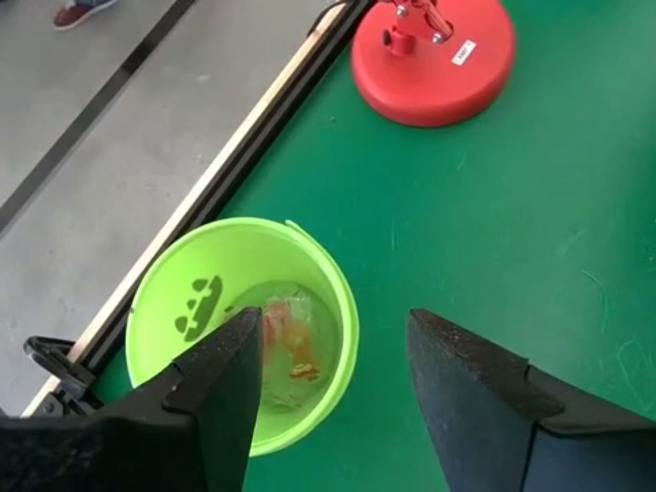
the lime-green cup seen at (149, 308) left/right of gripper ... left
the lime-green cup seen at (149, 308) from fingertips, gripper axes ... 0.112 m to the left, 0.087 m down and 0.177 m forward
